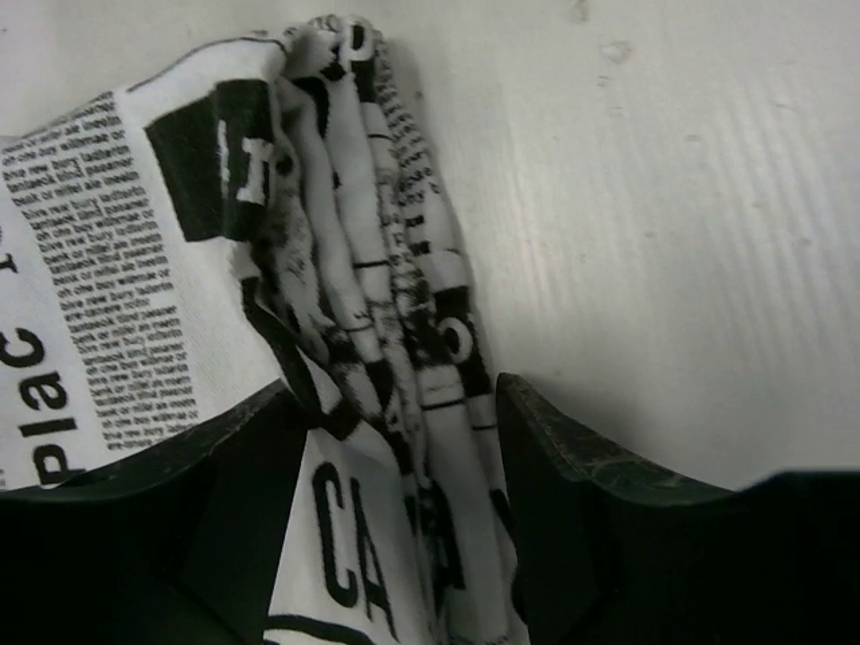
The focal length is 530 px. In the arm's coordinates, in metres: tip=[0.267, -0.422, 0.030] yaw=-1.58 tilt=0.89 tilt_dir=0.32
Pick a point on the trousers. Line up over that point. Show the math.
Trousers: pixel (121, 202)
Spot straight below the gripper: (400, 386)
Error right in the picture: about -0.070 m
Error up in the picture: about 0.051 m
Picture right, in the arm's axes = (cos(yaw), sin(yaw)) = (cos(-1.58), sin(-1.58)) = (-0.009, -1.000)
Picture up, in the arm's axes = (-sin(yaw), cos(yaw)) = (1.000, -0.009)
Move = error right * picture right + error up * picture up = -0.070 * (-0.009, -1.000) + 0.051 * (1.000, -0.009) = (0.052, 0.070) m
New position = tip + move = (0.267, -0.422) + (0.052, 0.070) = (0.319, -0.352) m
Length of the move = sqrt(0.052^2 + 0.070^2) = 0.087 m
Lined up before the move (within 0.02 m)? 0.087 >= 0.02, so no
